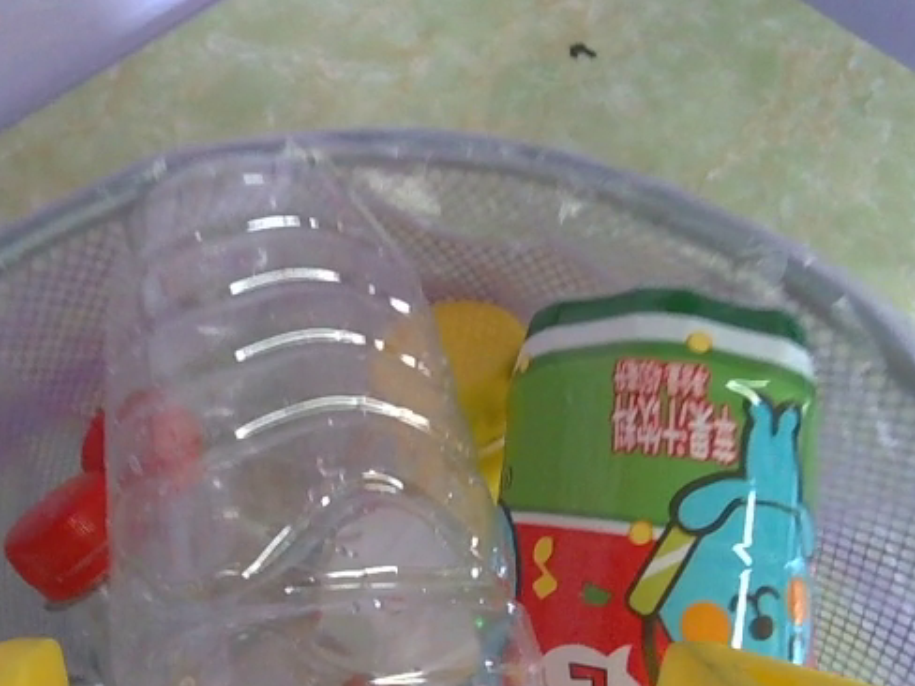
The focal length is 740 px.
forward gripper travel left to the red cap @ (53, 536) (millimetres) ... 61
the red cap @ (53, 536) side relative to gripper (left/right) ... left
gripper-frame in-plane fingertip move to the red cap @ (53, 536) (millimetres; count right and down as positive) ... [-71, 37]
